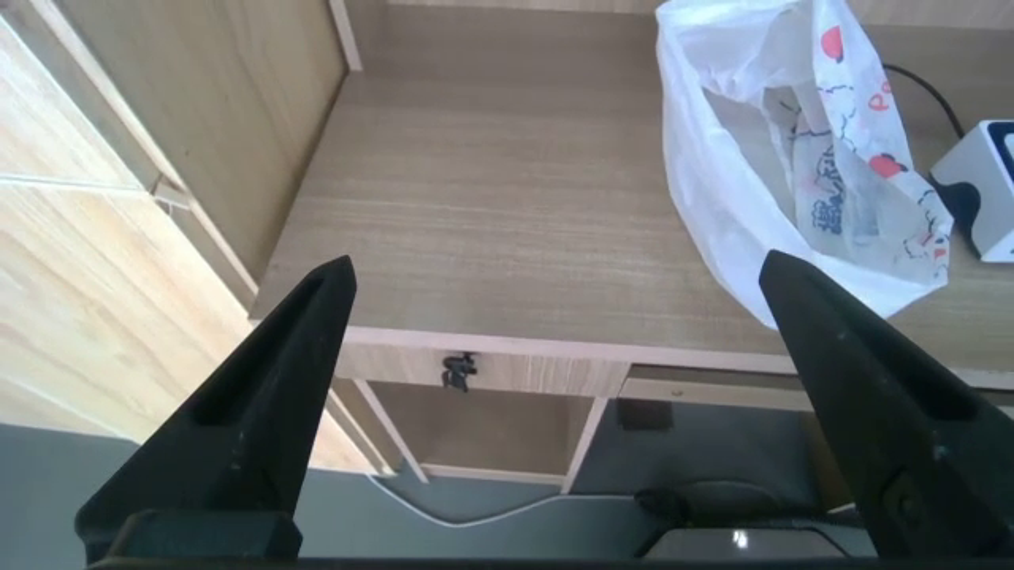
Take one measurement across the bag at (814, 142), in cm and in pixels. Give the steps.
Real size ≈ 21.8 cm
Opposite edges: (675, 205), (895, 106)
Size in pixels = √((895 - 675)² + (205 - 106)²) = 241 px
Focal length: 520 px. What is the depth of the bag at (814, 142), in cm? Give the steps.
Depth = focal length × real size / size in pixels = 520 × 21.8 / 241 = 47.0 cm
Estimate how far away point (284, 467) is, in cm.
9.2
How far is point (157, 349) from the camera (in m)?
0.550
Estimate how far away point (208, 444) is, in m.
0.077
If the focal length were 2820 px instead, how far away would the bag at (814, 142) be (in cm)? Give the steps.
Depth = focal length × real size / size in pixels = 2820 × 21.8 / 241 = 255.1 cm
